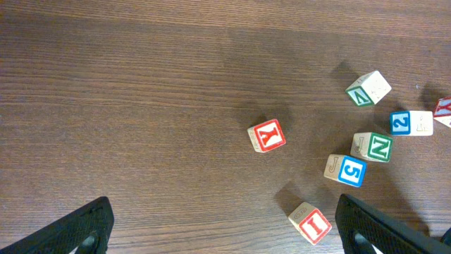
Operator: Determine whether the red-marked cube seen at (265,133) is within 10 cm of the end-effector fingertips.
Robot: nope
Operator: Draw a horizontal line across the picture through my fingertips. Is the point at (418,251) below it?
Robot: yep
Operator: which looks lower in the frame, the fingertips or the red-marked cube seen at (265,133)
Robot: the fingertips
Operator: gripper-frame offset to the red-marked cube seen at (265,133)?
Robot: 4.3 cm to the right; 4.4 cm down; 15.3 cm forward
